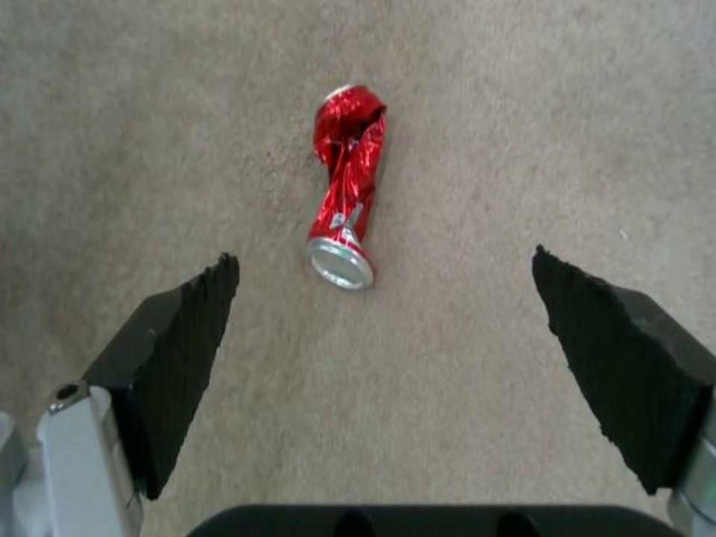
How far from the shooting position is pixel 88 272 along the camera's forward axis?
349 mm

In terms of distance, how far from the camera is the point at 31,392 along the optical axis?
1.121 feet

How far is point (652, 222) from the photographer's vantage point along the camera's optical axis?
0.817 feet

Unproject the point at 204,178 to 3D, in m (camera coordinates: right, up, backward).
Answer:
(-0.145, 0.060, -0.336)

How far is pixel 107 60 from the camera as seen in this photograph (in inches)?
15.25

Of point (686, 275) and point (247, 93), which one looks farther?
point (247, 93)

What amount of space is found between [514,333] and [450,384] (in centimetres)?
5.3

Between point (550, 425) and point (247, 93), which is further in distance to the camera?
point (247, 93)

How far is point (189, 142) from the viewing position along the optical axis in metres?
0.346

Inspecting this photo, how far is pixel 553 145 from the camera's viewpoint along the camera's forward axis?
271 mm

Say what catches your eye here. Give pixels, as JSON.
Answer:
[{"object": "can", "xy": [346, 187]}]

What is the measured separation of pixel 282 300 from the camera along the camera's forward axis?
0.301 meters

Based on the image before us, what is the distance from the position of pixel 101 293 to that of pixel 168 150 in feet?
0.395

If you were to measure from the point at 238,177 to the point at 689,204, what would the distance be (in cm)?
34.4

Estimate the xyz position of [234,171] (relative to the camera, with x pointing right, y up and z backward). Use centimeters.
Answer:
(-11.5, 6.3, -33.0)

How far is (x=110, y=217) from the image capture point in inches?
13.91

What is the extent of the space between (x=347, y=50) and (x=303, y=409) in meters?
0.234
